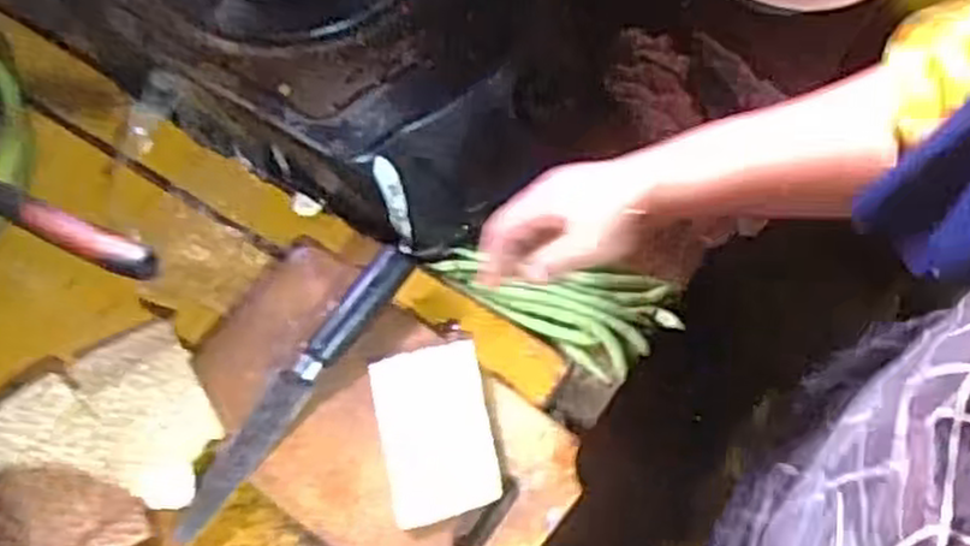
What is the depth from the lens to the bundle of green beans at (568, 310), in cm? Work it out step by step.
Opposite edges: (429, 272), (674, 307)
Actual span parallel to the image plane: about 18.6 cm
Span in pixels = sqrt((674 - 429)^2 + (307 - 272)^2) = 247 px
Focal length: about 910 px
Depth = focal length * actual span / span in pixels = 910 * 18.6 / 247 = 68.5 cm
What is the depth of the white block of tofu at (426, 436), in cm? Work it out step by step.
Opposite edges: (419, 346), (456, 522)
Actual span parallel to the image plane: about 12.3 cm
Span in pixels = sqrt((456 - 419)^2 + (522 - 346)^2) = 180 px
Depth = focal length * actual span / span in pixels = 910 * 12.3 / 180 = 62.2 cm
